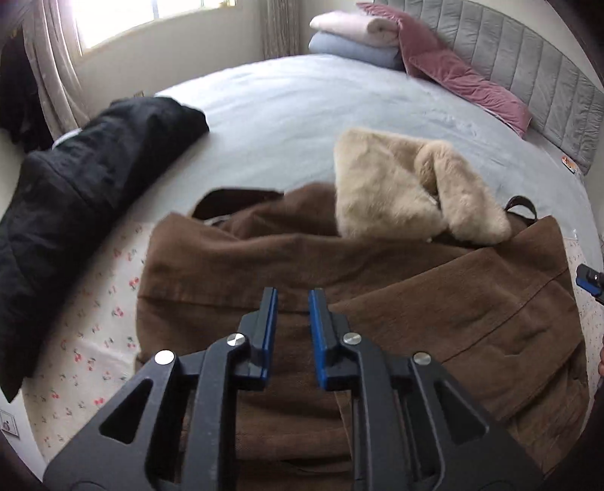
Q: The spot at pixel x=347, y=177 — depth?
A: 0.226 metres
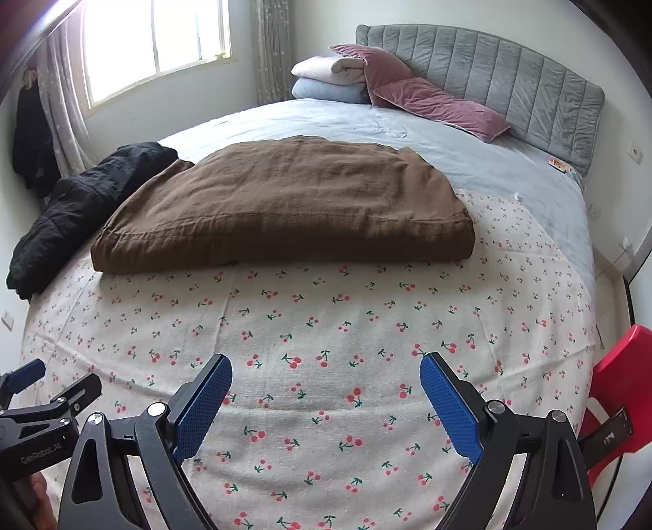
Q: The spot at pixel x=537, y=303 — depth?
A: 0.248 metres
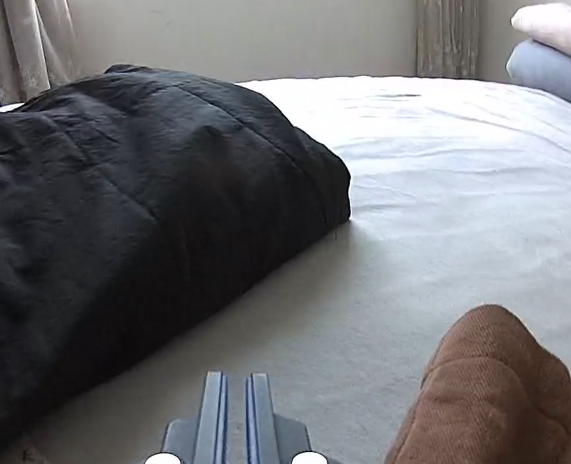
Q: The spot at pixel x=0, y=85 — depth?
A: 1.088 metres
